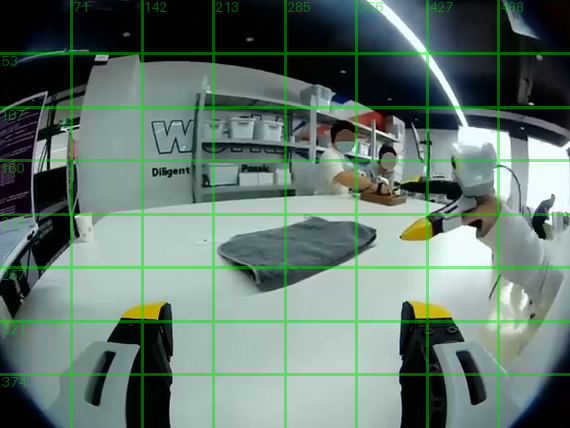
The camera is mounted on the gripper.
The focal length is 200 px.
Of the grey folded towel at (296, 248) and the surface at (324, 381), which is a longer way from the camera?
The grey folded towel at (296, 248)
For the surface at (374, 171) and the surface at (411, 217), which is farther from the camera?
The surface at (374, 171)
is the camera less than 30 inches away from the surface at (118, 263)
Yes
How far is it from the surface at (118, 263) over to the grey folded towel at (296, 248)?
Roughly 17.0 inches
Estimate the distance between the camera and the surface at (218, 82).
Roughly 92.1 inches
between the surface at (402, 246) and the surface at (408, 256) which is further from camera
The surface at (402, 246)
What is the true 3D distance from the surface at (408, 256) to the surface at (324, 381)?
Roughly 16.0 inches
